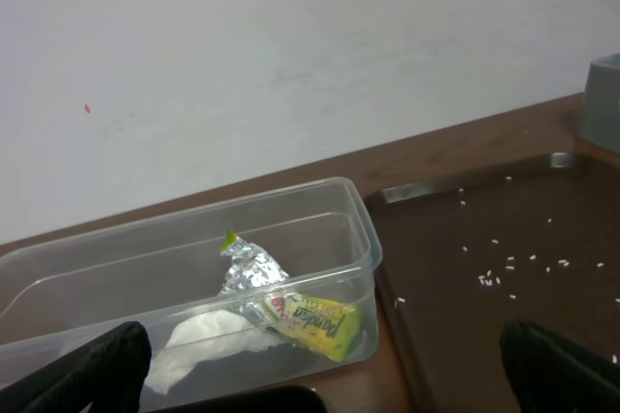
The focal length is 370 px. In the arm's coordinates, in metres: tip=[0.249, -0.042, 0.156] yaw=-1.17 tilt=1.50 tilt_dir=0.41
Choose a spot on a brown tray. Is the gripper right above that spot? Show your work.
Brown tray: pixel (562, 208)
Going straight down, the gripper lands: below the picture
Error right in the picture ≈ 0.225 m
Error up in the picture ≈ 0.272 m
Picture right, in the arm's axes = (cos(yaw), sin(yaw)) = (cos(-1.17), sin(-1.17)) = (0.390, -0.921)
Picture up, in the arm's axes = (-sin(yaw), cos(yaw)) = (0.921, 0.390)
Move = error right · picture right + error up · picture up = 0.225 · (0.390, -0.921) + 0.272 · (0.921, 0.390) = (0.338, -0.101) m
Goal = tip + move = (0.249, -0.042) + (0.338, -0.101) = (0.587, -0.143) m
Length of the move = √(0.338² + (-0.101)²) = 0.353 m
Lined up (within 0.02 m)? 0.353 ≥ 0.02, so no
